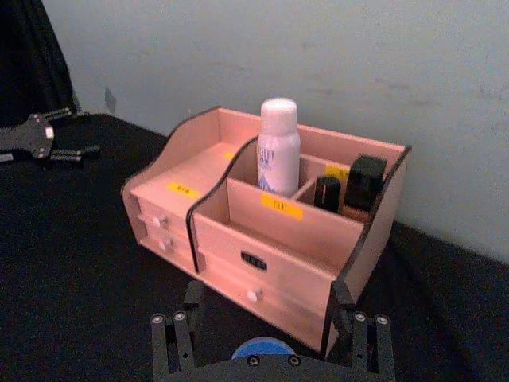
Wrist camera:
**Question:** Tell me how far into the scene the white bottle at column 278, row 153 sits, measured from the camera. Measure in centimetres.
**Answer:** 31.0

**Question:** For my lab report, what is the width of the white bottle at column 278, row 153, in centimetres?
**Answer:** 4.2

